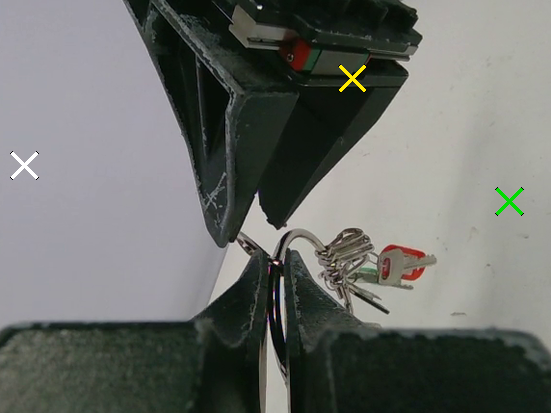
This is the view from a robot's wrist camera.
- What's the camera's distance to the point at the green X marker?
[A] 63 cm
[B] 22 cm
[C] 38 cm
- [C] 38 cm
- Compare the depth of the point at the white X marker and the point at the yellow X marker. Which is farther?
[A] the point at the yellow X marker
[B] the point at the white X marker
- [B] the point at the white X marker
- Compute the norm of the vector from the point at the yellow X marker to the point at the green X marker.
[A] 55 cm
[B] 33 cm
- [B] 33 cm
